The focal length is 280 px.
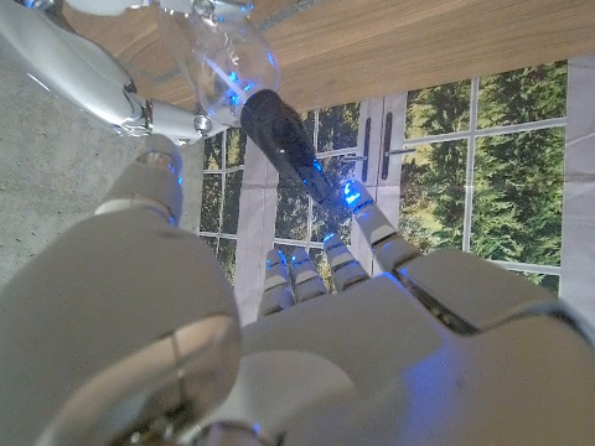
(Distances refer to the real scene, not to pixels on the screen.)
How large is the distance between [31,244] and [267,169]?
1.894ft

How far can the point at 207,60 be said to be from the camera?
0.19 meters

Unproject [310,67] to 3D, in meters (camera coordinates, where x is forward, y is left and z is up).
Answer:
(0.510, -0.025, 0.260)

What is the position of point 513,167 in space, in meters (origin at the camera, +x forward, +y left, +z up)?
(0.422, -0.336, 0.079)

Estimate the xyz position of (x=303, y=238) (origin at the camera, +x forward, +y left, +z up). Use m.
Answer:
(0.678, -0.015, -0.035)

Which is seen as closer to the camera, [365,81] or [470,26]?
[470,26]

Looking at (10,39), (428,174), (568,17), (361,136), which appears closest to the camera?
(10,39)

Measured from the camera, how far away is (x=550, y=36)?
0.36 m

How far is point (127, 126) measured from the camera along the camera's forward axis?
0.670 ft

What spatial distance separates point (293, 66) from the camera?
20.27 inches

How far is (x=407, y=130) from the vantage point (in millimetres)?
536

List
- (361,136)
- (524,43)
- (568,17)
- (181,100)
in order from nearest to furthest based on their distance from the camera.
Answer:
(568,17), (524,43), (361,136), (181,100)

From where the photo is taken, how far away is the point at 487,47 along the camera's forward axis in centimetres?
39.8

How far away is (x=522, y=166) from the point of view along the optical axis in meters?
0.41

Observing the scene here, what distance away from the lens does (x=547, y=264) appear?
0.38 m

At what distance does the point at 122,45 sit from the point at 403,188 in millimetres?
585

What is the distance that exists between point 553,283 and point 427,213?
196 millimetres

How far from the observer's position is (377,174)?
0.57 metres

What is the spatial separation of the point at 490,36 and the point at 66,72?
0.48 m

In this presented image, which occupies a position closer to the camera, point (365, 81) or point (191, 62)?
point (191, 62)

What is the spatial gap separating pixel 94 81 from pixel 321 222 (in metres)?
0.51

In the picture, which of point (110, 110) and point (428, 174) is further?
point (428, 174)

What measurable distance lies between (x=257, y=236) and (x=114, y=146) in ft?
1.53
